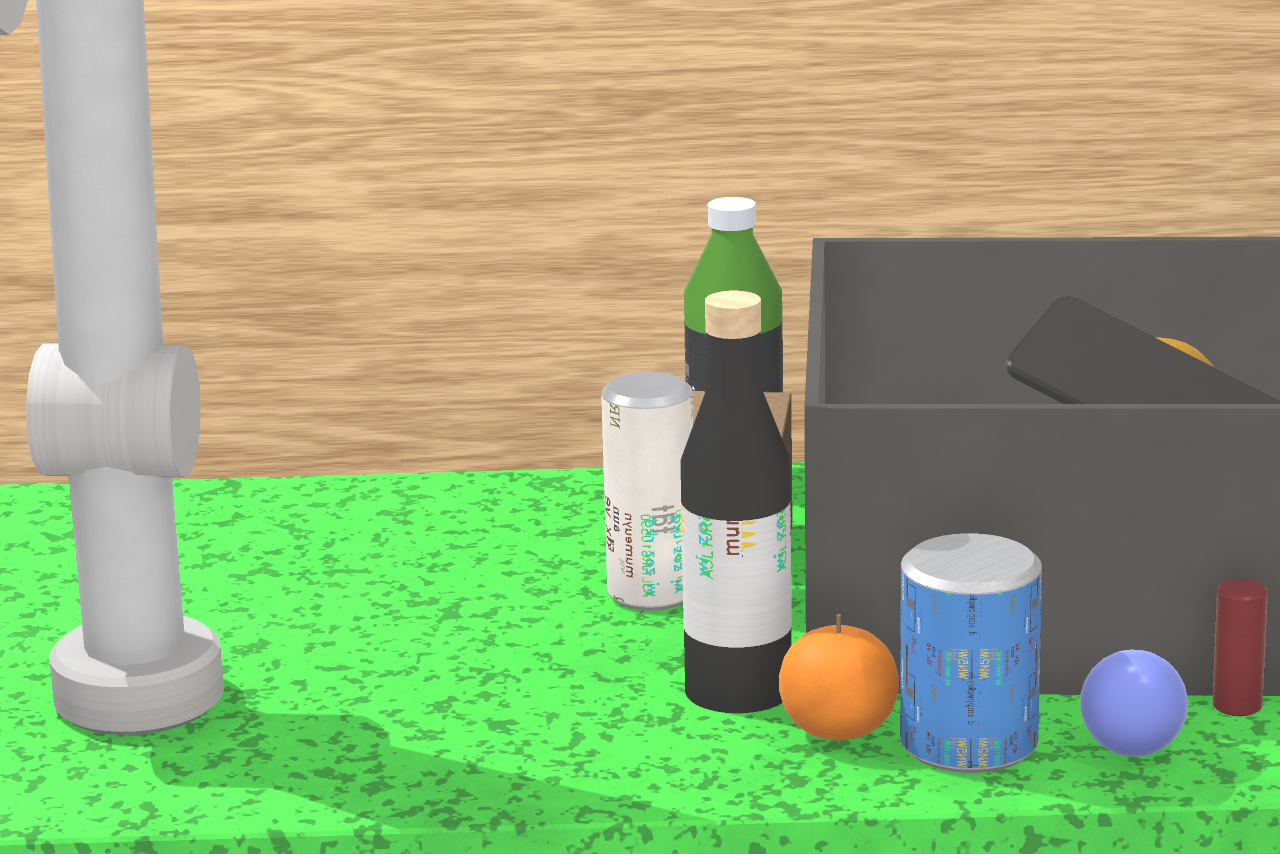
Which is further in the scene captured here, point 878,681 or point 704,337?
point 704,337

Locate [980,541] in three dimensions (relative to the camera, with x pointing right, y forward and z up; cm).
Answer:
(18.2, 180.0, -6.1)

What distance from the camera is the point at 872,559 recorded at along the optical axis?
6.079 feet

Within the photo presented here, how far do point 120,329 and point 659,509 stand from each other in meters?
0.35

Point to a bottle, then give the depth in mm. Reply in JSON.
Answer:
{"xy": [735, 523], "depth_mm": 1822}

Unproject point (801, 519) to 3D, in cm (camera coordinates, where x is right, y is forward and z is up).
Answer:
(10.1, 212.0, -5.8)

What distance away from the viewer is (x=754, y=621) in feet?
6.05

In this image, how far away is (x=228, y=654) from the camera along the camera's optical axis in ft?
6.40

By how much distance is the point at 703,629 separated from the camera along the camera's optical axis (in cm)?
185.2

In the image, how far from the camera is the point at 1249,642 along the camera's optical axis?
5.995ft

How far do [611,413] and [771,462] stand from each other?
0.538 feet

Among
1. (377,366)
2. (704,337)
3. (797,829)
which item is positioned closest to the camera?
(797,829)

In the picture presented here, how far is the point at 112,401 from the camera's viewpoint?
1797 millimetres

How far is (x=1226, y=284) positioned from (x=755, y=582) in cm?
42.9

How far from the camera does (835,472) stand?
72.28 inches

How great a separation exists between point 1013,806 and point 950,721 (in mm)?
57

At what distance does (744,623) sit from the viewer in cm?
184.3

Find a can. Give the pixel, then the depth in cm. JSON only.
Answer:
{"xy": [644, 487], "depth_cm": 196.2}
